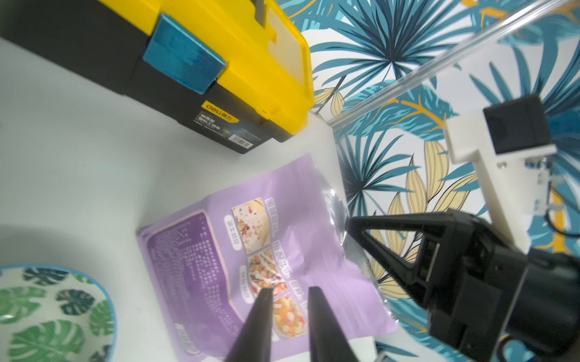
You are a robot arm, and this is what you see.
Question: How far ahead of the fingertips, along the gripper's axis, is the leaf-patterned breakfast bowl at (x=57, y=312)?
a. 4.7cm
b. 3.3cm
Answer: a

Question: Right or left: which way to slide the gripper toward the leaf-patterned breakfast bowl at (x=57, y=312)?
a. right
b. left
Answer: b

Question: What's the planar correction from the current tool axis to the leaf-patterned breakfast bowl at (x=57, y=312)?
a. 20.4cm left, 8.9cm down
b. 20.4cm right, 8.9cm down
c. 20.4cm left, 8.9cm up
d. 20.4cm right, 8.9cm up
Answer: a

